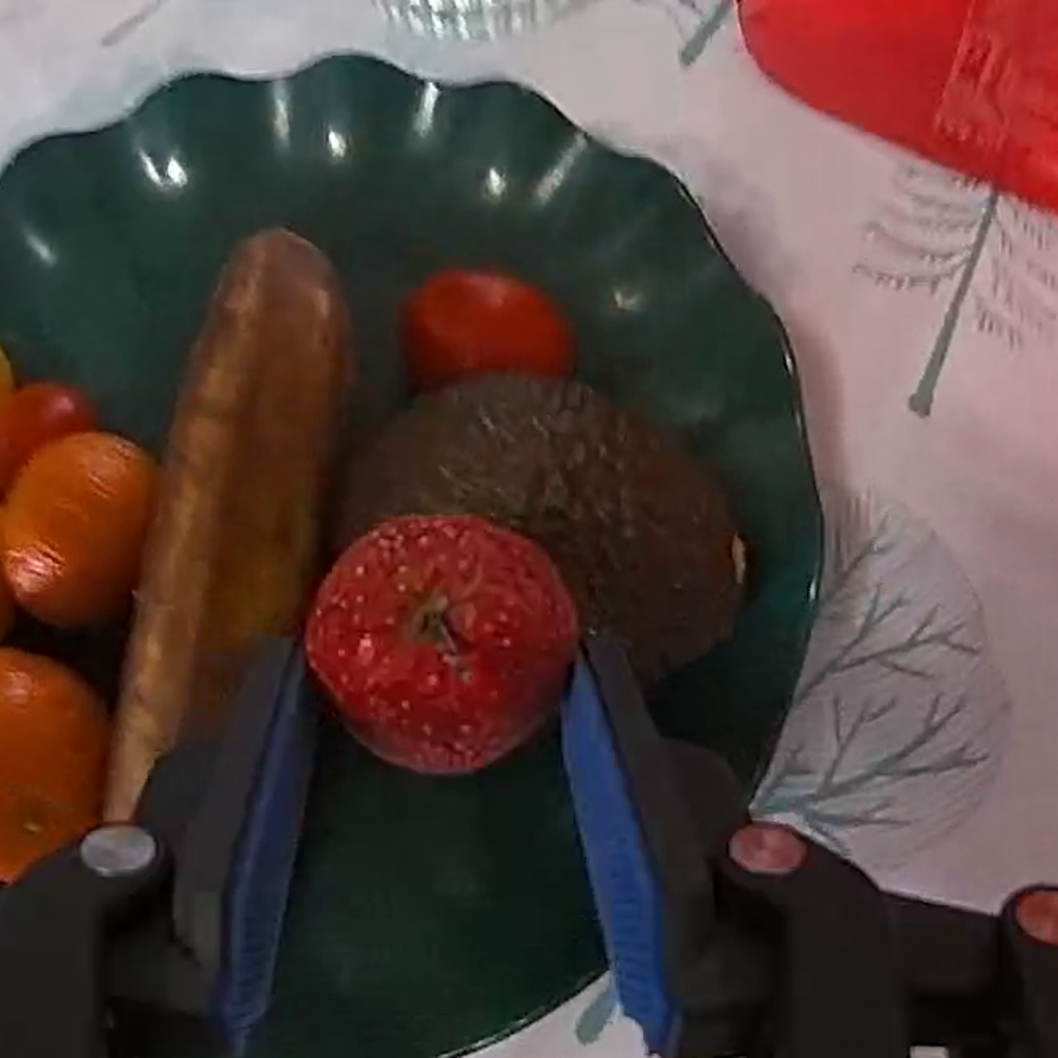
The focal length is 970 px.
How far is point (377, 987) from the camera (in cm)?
15.0
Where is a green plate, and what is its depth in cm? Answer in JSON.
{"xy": [437, 920], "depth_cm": 15.9}
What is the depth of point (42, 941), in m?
0.064
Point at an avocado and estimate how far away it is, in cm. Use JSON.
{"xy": [553, 461], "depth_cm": 14.9}
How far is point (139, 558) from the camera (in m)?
0.174
